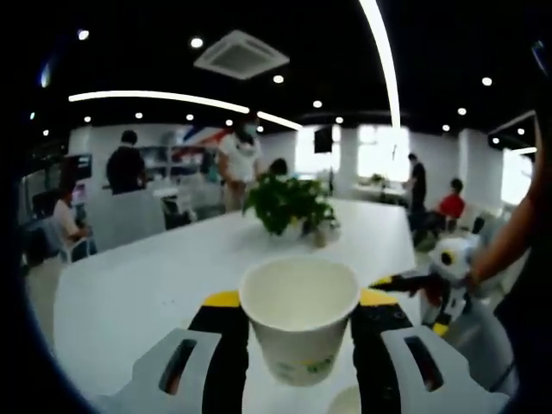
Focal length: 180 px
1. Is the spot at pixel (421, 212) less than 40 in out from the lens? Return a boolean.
false
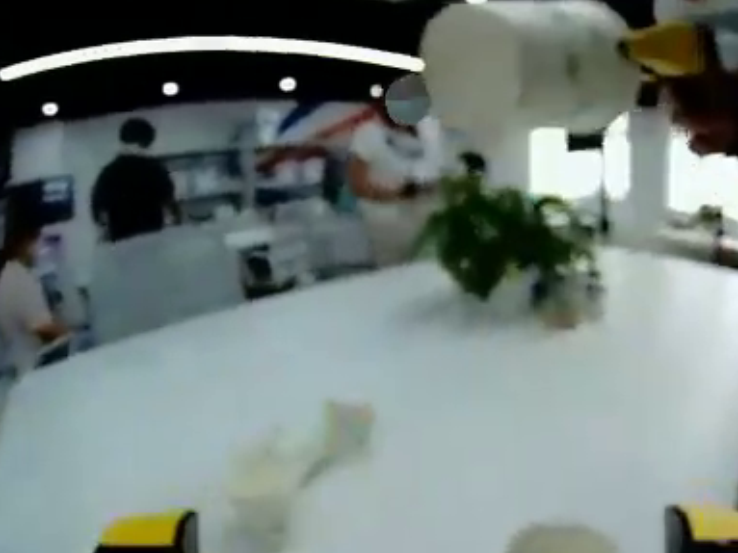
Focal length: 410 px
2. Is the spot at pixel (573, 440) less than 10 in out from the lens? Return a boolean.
false
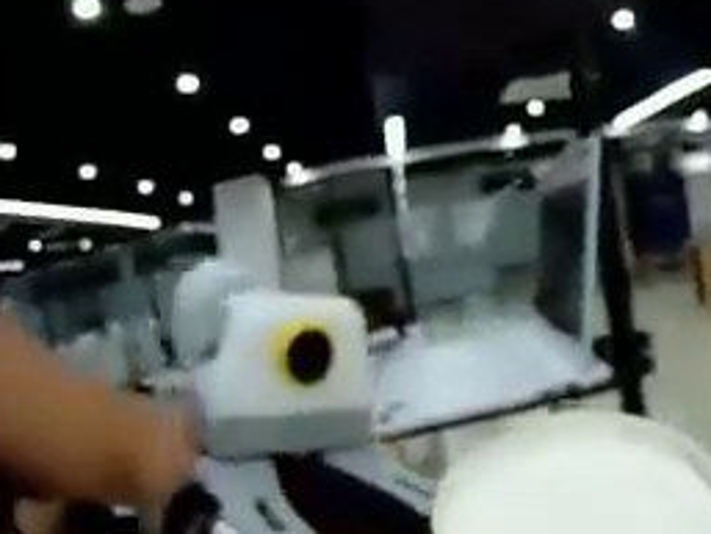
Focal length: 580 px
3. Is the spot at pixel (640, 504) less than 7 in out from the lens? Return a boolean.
true
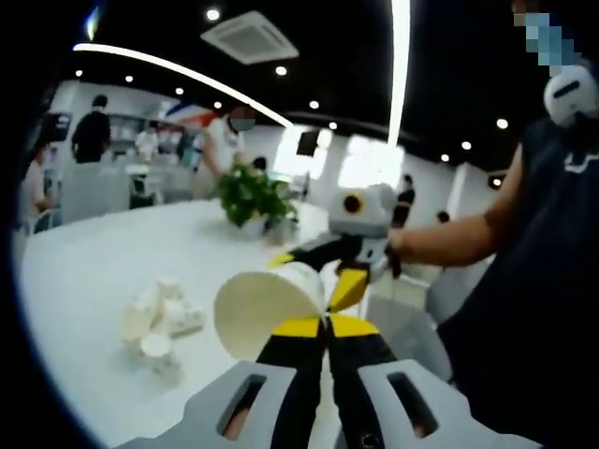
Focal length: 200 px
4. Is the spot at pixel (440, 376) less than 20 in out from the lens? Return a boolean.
true
